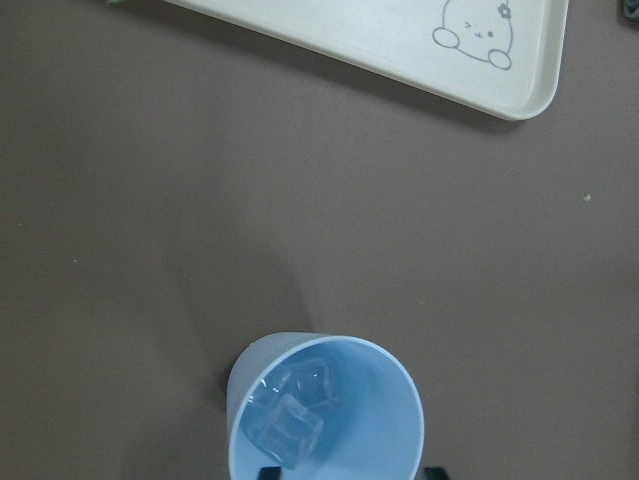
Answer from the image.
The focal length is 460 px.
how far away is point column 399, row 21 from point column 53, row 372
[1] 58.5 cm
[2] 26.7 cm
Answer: 2
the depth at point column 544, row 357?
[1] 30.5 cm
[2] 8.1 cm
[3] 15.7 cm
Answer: 1
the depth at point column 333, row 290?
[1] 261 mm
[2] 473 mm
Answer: 1
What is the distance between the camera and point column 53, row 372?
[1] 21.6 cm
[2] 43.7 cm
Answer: 1
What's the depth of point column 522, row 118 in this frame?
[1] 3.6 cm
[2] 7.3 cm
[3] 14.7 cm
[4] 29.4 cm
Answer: 4
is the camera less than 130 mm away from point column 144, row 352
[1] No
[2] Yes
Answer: 1
